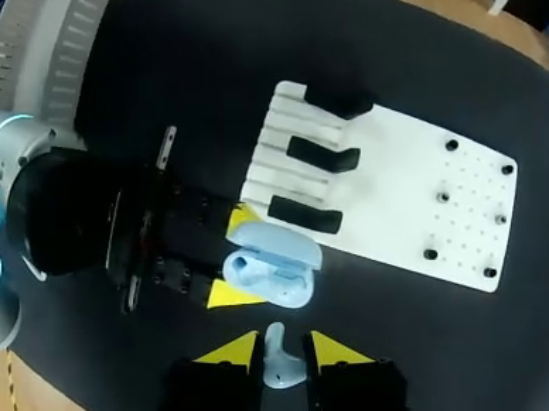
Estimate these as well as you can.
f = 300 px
[INFO] distance camera to the light blue earbud at (278,359): 9.7 cm
[INFO] the spot at pixel (420,64) z-depth: 30.3 cm
[INFO] greater camera distance (the spot at pixel (122,253), the black stands at (323,154)): the black stands at (323,154)
[INFO] the spot at pixel (241,260) to the light blue earbud at (278,359) dist: 7.2 cm
[INFO] the spot at pixel (187,158) depth beyond the spot at pixel (241,260): 15.4 cm
